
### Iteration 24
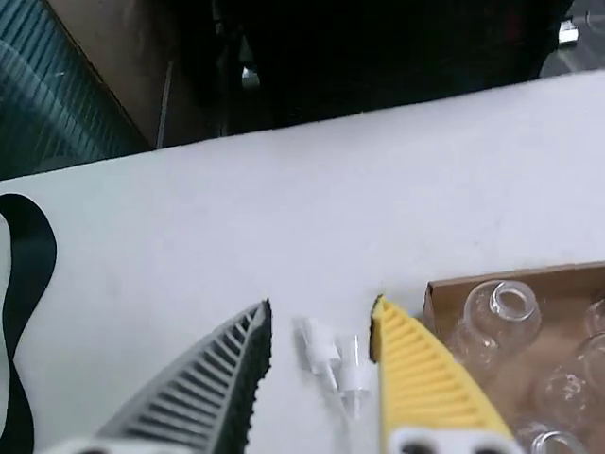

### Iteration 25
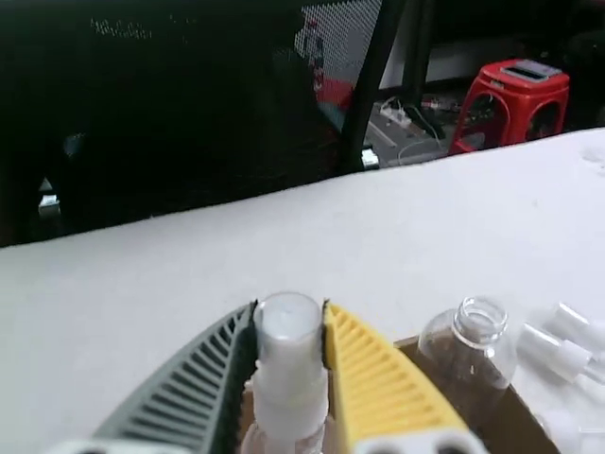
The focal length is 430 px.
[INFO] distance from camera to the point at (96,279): 289 mm
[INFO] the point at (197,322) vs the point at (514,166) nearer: the point at (197,322)
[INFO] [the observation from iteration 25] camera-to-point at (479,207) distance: 361 mm
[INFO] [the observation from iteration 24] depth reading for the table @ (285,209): 360 mm
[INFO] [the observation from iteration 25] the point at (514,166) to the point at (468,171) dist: 48 mm
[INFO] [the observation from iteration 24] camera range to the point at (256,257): 343 mm
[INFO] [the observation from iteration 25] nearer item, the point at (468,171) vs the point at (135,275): the point at (135,275)
